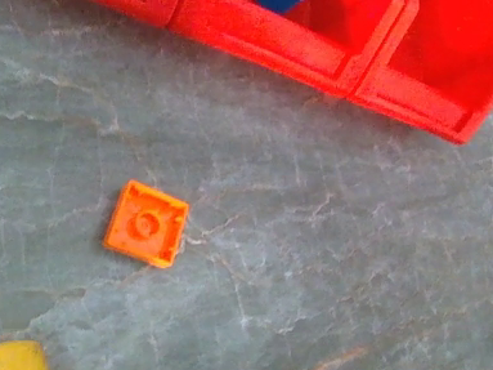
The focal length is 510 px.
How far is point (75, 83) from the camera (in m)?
0.245
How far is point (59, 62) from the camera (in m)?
0.244
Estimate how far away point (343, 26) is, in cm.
32.3
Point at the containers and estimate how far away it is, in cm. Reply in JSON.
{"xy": [447, 21], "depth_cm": 41.3}
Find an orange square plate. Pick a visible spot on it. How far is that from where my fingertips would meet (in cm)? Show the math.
Where the fingertips would meet: pixel (292, 364), depth ≈ 9.4 cm
Orange square plate: pixel (146, 222), depth ≈ 24.1 cm
Ahead = object depth − fingertip depth = 24.1 − 9.4 = 14.7 cm
Right of the fingertips ≈ -6.8 cm
Down from the fingertips ≈ -1.3 cm
Straight-line distance = √(ahead² + right² + down²) = √(14.7² + (-6.8)² + (-1.3)²) = 16.2 cm
